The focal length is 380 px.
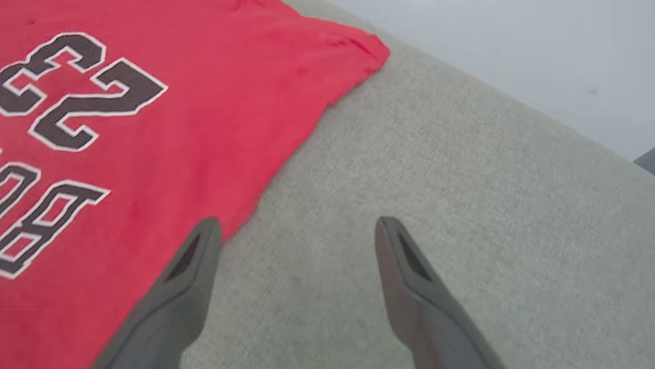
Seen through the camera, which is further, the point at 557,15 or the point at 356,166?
the point at 557,15

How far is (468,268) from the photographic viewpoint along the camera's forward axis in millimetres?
252

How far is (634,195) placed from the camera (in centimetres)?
32.7

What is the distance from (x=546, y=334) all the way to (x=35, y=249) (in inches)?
11.76

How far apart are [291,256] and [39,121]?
0.590 ft

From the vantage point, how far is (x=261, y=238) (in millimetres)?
228

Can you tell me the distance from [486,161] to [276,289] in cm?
18.6

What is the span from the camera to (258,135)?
0.251 m

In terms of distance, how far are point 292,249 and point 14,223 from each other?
157mm

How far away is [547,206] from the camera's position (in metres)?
0.294

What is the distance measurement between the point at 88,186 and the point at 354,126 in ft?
0.594

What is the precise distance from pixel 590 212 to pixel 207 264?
0.307 m

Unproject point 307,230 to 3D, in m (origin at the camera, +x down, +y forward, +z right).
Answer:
(0.028, 0.236, -0.013)

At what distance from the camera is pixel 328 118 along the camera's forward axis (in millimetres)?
281

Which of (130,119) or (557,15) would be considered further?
(557,15)

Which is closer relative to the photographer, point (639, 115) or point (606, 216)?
point (606, 216)

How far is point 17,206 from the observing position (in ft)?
0.652

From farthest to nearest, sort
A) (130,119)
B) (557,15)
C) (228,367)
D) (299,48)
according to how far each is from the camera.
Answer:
(557,15) → (299,48) → (130,119) → (228,367)

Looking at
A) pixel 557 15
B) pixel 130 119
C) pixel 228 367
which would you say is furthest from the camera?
pixel 557 15

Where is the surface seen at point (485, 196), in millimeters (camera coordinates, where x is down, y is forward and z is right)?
(8, 283, 110)

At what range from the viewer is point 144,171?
8.84 inches

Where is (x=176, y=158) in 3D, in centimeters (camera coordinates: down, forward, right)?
(-1.6, 23.2, -9.5)

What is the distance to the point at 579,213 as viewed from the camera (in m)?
0.299
